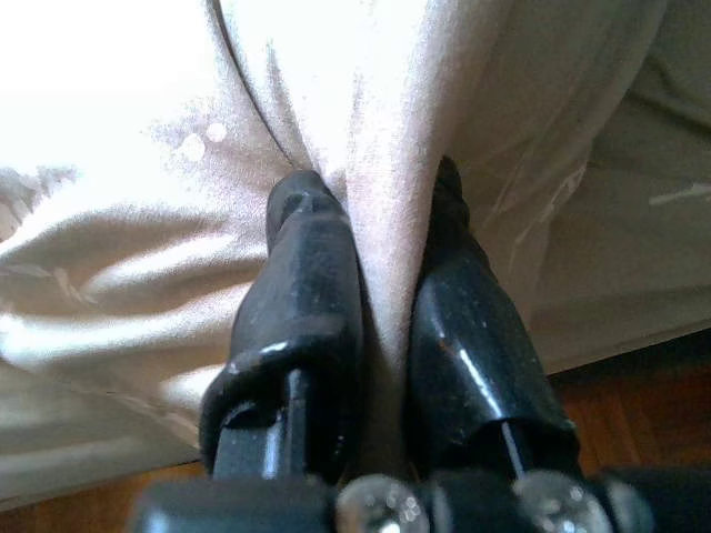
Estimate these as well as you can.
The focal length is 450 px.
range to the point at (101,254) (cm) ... 11.3
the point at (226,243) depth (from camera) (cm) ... 10.2
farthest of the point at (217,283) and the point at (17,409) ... point at (17,409)
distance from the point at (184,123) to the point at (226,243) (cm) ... 2.7
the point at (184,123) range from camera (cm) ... 9.5
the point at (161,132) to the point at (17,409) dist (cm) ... 22.0
